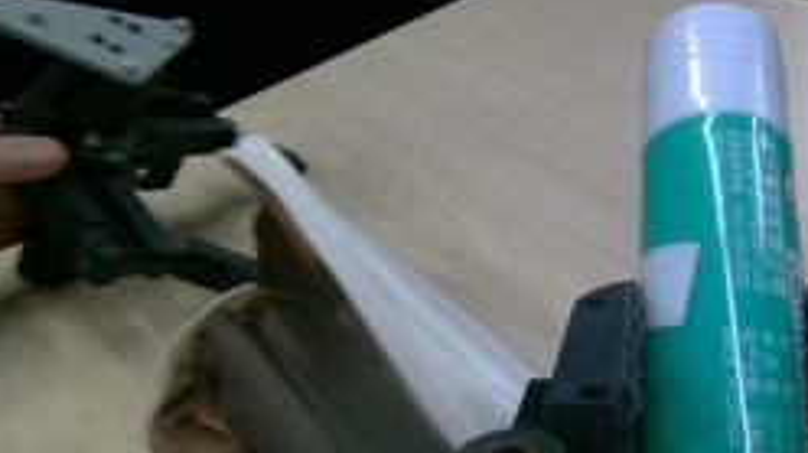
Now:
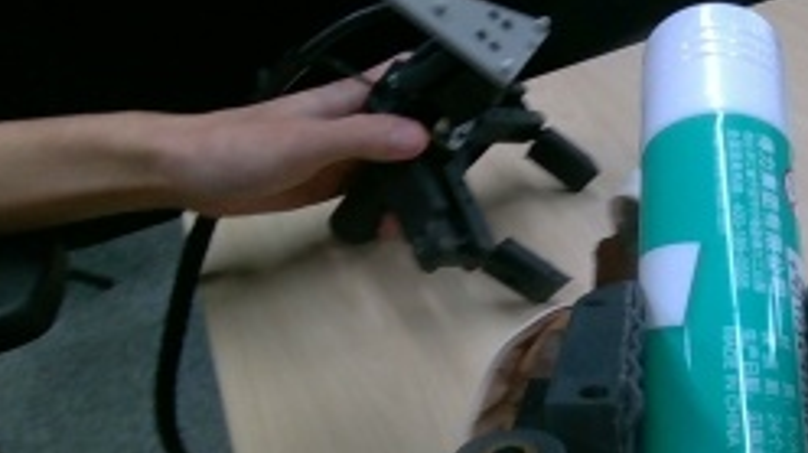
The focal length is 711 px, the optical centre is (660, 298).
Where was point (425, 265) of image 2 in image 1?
[97, 279]
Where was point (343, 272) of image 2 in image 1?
[38, 316]
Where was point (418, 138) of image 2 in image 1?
[53, 152]
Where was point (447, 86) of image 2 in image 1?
[76, 96]
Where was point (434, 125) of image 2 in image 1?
[80, 140]
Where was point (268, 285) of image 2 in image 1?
out of view
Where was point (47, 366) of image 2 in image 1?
out of view
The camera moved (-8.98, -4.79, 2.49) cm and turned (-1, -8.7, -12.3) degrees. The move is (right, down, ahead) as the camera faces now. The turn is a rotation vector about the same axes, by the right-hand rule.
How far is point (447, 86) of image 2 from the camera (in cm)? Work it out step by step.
In image 1: (76, 96)
Lens distortion: small
With the camera's turn undone = (76, 96) rotated by (1, 8.7, 12.3) degrees = (284, 5)
Parallax in x = 284 - 447 = -163 px
Pixels from centre = 284 - 660 = -376 px
Depth = (focal length × move right - pixels from centre × move ahead) / parallax = (711 × (-8.98) - (-376) × 2.49) / (-163) = (-6384.78 - (-936.24)) / (-163) = -5448.54 / (-163) = 33.4 cm
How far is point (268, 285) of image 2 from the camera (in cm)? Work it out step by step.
In image 1: out of view, so can't triangulate
Depth ≈ 39.7 cm
